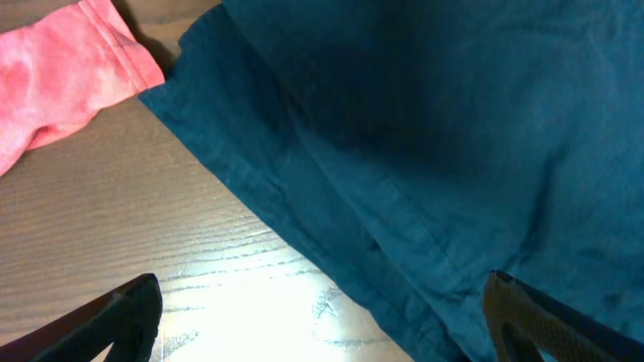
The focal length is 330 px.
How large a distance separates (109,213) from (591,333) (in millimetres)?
252

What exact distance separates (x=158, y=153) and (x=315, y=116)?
110mm

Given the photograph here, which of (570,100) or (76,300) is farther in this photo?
(76,300)

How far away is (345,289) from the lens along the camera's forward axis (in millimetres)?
219

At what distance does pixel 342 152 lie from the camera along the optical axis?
8.21 inches

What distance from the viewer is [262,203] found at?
0.221m

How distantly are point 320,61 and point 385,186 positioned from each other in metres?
0.093

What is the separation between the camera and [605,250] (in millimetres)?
198

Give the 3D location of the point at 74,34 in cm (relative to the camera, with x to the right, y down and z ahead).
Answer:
(-15.7, -9.4, 20.8)

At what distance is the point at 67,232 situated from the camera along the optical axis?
0.723 feet

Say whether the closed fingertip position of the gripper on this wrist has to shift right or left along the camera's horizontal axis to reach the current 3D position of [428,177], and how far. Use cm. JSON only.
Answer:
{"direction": "right", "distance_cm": 6.8}

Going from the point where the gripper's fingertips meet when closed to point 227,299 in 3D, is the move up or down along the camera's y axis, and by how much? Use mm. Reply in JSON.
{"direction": "down", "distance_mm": 49}

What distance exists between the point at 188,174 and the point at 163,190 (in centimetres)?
2.0

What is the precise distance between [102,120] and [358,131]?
172 mm

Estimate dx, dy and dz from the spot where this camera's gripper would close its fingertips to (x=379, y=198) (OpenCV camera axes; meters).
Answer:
(0.038, -0.023, 0.107)

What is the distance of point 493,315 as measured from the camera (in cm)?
9.0

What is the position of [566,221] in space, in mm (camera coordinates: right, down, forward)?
(152, 26, 198)

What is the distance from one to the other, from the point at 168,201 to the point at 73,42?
0.388 feet

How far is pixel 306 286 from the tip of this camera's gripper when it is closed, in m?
0.142

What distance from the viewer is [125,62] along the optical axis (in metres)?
0.212

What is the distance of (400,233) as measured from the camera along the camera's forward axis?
0.202 meters

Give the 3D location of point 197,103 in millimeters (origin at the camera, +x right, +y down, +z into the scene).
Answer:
(-81, -51, 217)

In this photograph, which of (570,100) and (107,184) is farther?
(107,184)

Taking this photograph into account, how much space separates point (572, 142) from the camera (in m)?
0.190
